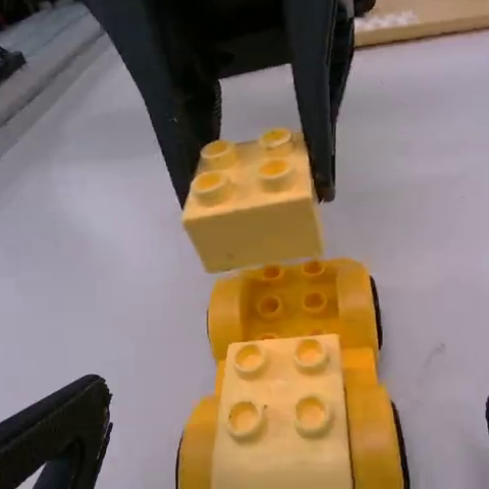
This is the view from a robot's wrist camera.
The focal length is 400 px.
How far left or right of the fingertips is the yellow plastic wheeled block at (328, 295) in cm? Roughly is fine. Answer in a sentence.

It comes to 1 centimetre to the right.

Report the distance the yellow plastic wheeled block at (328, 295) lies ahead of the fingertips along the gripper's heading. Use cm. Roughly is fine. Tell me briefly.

About 5 centimetres along the axis.

